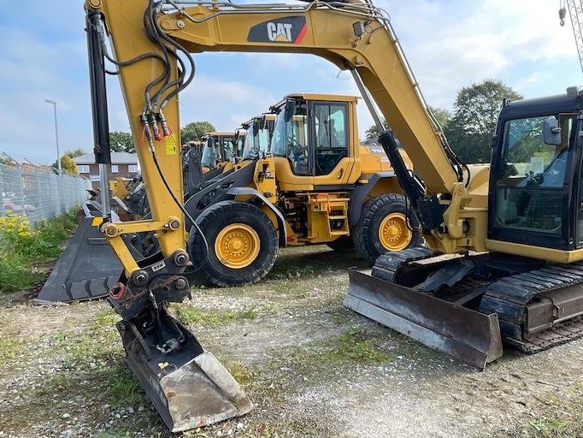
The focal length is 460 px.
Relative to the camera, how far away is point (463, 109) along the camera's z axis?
47227 millimetres

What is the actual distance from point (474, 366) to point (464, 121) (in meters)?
47.6

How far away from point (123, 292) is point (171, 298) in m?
0.34

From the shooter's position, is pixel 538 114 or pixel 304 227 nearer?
pixel 538 114

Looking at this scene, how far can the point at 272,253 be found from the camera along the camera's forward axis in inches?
267

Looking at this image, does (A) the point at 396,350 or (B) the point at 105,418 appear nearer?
(B) the point at 105,418

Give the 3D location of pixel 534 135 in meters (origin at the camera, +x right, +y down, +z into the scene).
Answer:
(2.41, -0.83, 4.39)

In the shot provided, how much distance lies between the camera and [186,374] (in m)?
3.14

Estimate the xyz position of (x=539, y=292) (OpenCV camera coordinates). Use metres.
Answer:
(2.19, 0.65, 3.89)

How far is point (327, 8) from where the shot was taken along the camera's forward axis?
169 inches

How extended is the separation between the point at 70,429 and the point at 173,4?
3.06m

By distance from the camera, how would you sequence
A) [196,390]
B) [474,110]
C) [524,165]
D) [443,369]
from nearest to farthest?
1. [196,390]
2. [443,369]
3. [524,165]
4. [474,110]

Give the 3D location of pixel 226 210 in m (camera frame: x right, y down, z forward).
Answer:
(-0.89, -0.11, 6.62)

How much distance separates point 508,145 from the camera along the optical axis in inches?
181

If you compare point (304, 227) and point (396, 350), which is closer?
point (396, 350)

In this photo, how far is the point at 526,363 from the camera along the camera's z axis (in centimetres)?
371

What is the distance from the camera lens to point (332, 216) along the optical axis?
754 cm

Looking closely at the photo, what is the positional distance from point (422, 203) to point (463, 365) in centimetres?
199

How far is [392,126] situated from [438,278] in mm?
1741

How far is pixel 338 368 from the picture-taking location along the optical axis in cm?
380

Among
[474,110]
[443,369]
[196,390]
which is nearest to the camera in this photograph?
[196,390]

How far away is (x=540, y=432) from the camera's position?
2731 millimetres

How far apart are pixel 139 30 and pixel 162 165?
3.28ft
